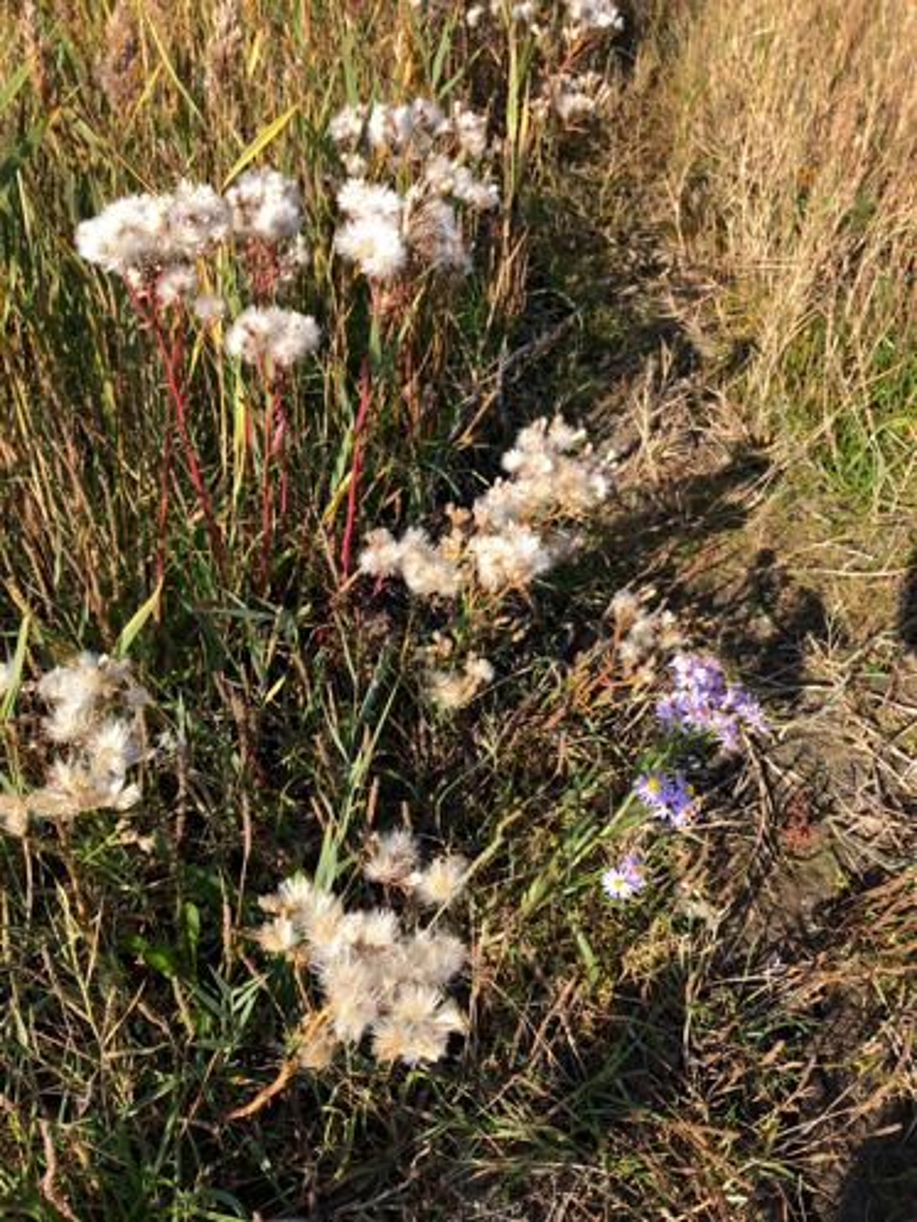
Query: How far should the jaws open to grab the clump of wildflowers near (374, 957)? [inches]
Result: 4.5 inches
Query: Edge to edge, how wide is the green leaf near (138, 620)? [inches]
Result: 0.3 inches
